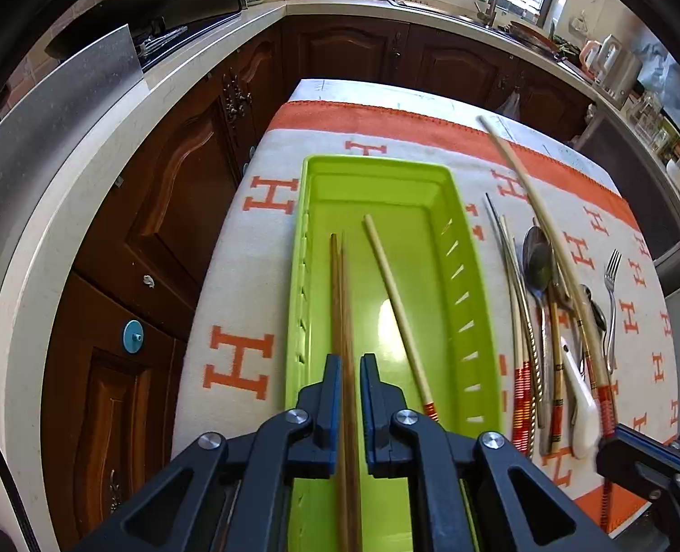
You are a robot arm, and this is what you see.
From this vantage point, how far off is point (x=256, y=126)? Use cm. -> 55.5
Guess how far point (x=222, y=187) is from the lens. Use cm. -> 46.2
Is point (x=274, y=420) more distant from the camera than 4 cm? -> yes
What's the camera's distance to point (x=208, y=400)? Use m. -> 0.159
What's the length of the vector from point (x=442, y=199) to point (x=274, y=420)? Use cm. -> 20.4
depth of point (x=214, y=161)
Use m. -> 0.411
